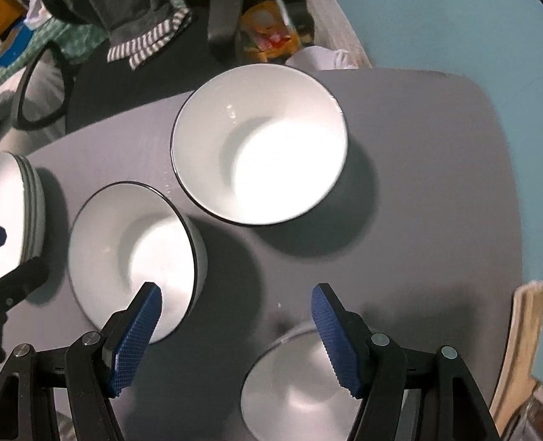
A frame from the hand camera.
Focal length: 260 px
Query: What is the distance between the camera and pixel (140, 159), in mm? Just the number.
Result: 209
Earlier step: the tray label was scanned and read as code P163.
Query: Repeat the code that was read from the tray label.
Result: P163
Query: Would you say the grey table at (436, 202) sits under 400 millimetres away from the camera? True or false?
Result: true
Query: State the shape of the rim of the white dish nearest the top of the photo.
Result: Its rim is round.
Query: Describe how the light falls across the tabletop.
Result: The tabletop is lit well enough to see clearly, with soft, dark shadows beside the white dishes.
Query: How far apart are pixel (129, 416) and the grey table at (436, 202) in real space, point to point, in mm? Just the number.
Result: 362
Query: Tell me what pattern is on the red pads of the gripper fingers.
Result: The pads on the gripper fingers are blue, not red, and they look plain.
